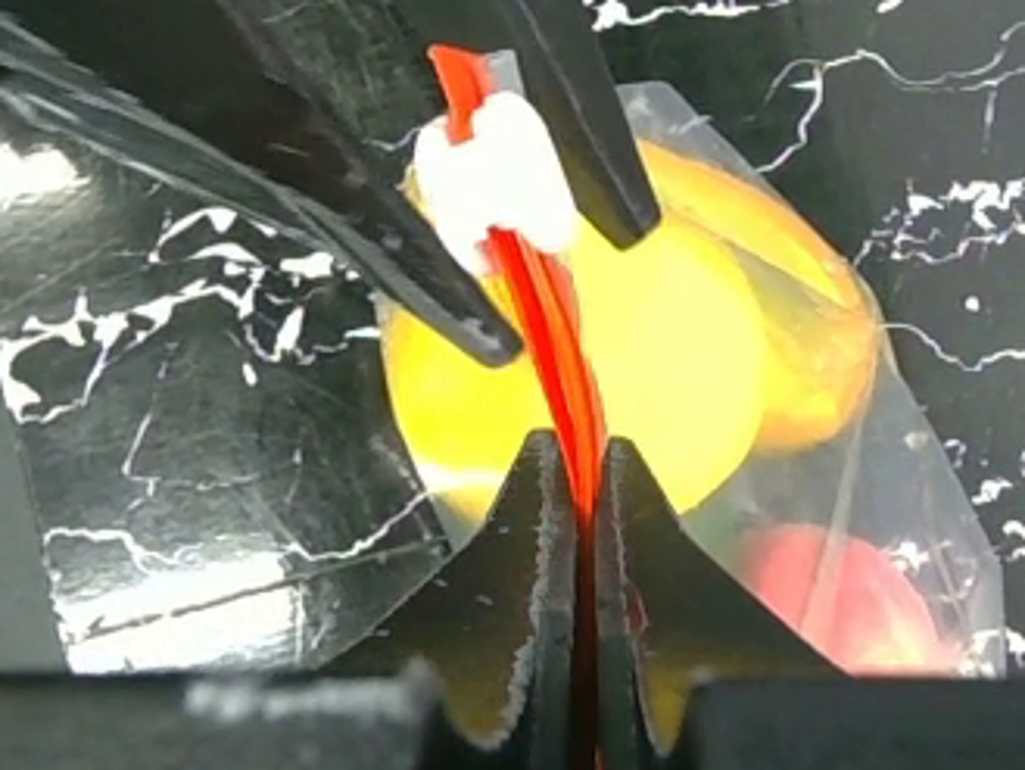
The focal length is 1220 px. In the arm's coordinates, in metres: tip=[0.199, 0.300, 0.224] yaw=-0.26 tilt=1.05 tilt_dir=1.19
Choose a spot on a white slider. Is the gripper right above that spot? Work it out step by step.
White slider: pixel (484, 182)
Spot straight below the gripper: (436, 493)
Offset right in the image ≈ -0.012 m (measured parallel to the ground, though from here the point appears right of the landing spot)
Offset up in the image ≈ 0.035 m
Image right, in the arm's axes = (cos(yaw), sin(yaw)) = (cos(-0.26), sin(-0.26)) = (0.966, -0.257)
Image up, in the arm's axes = (-sin(yaw), cos(yaw)) = (0.257, 0.966)
Move = offset right × image right + offset up × image up = -0.012 × (0.966, -0.257) + 0.035 × (0.257, 0.966) = (-0.003, 0.037) m
Goal = tip + move = (0.199, 0.300) + (-0.003, 0.037) = (0.196, 0.337) m
Distance to move = √((-0.003)² + 0.037²) = 0.037 m
Lined up (within 0.02 m)? 0.037 ≥ 0.02, so no
